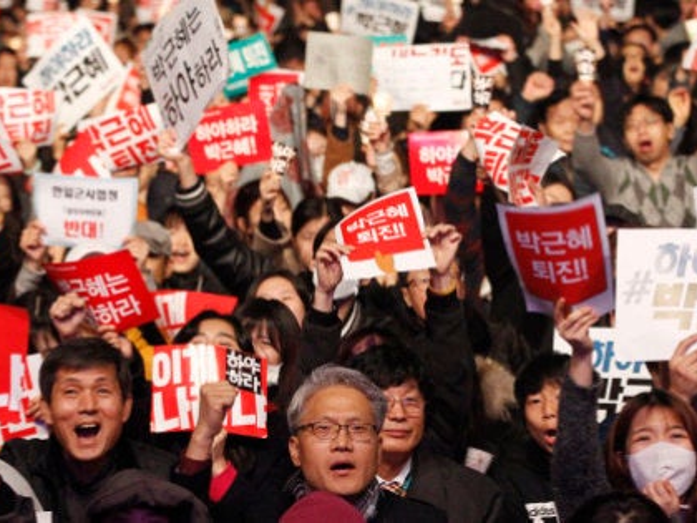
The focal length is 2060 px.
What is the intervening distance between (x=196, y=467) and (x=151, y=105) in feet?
17.1

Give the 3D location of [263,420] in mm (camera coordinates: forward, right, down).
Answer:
(6840, -285, 530)

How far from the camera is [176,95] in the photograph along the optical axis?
29.1 ft

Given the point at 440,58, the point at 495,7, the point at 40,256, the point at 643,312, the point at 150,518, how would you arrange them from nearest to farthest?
the point at 150,518, the point at 643,312, the point at 40,256, the point at 440,58, the point at 495,7

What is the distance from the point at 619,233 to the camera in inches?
269

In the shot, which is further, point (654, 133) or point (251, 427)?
point (654, 133)

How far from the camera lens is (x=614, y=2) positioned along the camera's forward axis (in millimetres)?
15382

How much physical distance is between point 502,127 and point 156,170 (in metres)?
3.20

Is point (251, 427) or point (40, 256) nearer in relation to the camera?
point (251, 427)

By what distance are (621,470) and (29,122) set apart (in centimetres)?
682

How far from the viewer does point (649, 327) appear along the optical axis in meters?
6.79

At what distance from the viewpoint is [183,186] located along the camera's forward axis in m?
8.65

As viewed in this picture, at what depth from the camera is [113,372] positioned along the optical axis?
653 cm

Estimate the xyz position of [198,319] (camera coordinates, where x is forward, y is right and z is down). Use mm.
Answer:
(7770, -568, 220)

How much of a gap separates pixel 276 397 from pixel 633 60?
673 centimetres

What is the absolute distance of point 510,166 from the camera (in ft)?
28.5

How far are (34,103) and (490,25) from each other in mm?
3392

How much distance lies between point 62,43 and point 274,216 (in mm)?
3444

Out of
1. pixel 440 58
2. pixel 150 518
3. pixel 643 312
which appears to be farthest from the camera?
pixel 440 58

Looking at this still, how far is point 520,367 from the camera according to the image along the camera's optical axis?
8.15 meters

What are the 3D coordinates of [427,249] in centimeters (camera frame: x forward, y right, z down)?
(779, 30, -4)

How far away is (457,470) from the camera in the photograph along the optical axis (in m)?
6.43

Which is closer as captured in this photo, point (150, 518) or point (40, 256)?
point (150, 518)
